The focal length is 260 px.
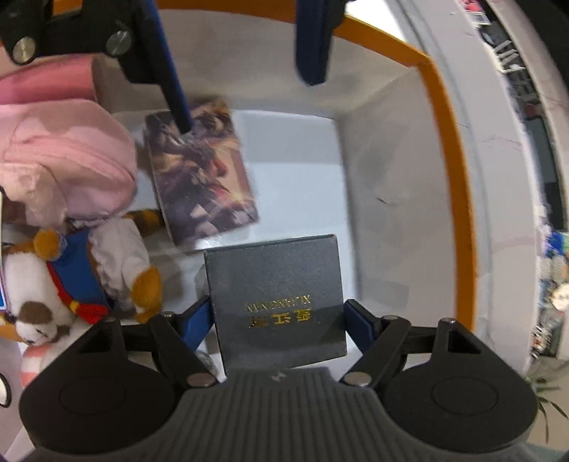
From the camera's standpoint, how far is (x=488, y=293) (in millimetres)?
1100

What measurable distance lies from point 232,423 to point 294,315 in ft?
0.268

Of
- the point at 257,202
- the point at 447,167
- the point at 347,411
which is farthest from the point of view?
the point at 257,202

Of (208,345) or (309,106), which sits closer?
(208,345)

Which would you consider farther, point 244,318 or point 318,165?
point 318,165

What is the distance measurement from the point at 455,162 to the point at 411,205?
0.046 m

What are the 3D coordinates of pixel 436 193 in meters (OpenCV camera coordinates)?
(0.100, -0.029, 0.148)

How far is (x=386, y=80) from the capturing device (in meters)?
0.167

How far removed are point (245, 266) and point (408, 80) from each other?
6.55 inches

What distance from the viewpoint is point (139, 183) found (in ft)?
0.555

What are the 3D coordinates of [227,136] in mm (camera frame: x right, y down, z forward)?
(-40, -78, 191)

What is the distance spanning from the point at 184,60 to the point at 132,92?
0.160 feet

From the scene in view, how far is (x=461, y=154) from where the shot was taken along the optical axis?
0.430ft

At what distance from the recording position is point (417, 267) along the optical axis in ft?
0.556

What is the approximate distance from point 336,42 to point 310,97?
0.070 meters

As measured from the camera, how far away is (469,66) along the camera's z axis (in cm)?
94.3

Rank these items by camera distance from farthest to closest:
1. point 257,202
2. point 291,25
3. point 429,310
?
point 257,202 > point 429,310 > point 291,25

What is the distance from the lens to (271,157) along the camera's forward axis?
20.4 cm

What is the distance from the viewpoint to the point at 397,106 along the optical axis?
16.3 cm

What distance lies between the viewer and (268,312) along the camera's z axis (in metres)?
0.118

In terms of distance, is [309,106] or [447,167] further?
[309,106]

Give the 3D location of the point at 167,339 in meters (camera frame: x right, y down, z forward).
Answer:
(-0.035, 0.031, 0.074)

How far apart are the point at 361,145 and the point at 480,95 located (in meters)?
1.413
